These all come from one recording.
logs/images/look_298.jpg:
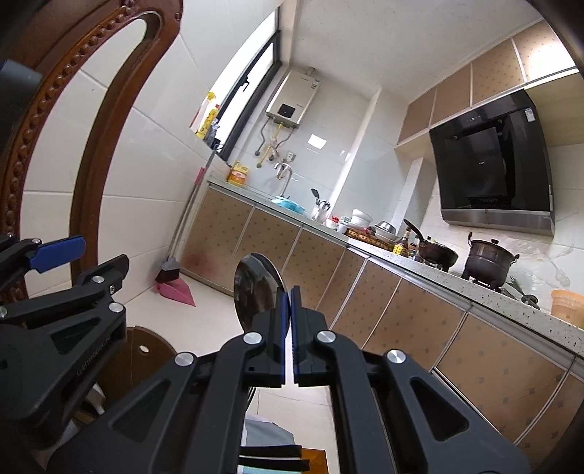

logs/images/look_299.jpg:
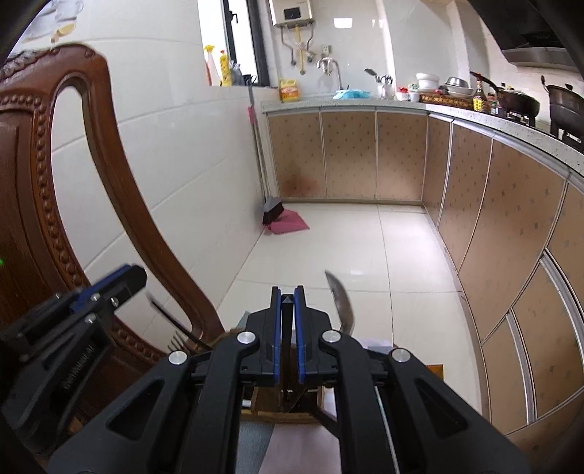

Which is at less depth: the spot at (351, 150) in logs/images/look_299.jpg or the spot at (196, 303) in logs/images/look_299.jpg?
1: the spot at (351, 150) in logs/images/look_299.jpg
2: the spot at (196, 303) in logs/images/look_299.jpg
2
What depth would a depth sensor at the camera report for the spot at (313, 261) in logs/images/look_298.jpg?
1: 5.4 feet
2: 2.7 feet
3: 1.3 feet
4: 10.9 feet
1
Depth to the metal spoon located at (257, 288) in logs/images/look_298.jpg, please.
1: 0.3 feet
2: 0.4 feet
2
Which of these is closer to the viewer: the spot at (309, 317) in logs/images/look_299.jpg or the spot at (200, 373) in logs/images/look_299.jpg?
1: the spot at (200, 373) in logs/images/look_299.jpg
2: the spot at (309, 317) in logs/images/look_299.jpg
1
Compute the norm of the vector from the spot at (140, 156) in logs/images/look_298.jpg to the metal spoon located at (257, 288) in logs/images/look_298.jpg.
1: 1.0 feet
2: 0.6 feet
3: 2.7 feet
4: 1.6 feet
3
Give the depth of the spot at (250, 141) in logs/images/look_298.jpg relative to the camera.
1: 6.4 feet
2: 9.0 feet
1
